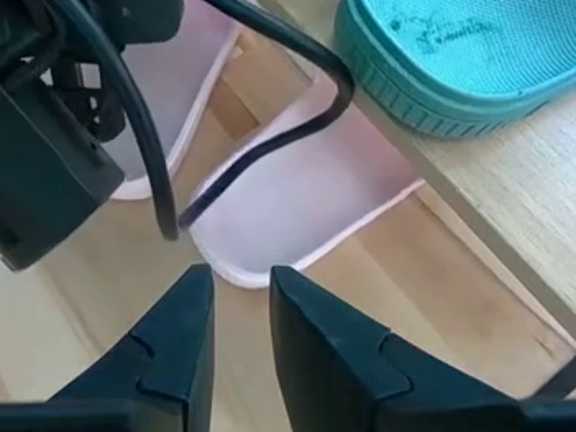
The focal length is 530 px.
Weighing pixel (568, 135) against pixel (273, 137) for camera distance, the nearer is pixel (568, 135).
The z-distance from the camera to pixel (196, 133) is 353 mm.
Between pixel (565, 367) and pixel (294, 383), the one that comes first in depth is pixel (294, 383).
The difference in camera distance, pixel (276, 104) minus pixel (494, 250), is 162 mm.
distance from pixel (494, 250) to pixel (196, 133) is roughly 212 mm
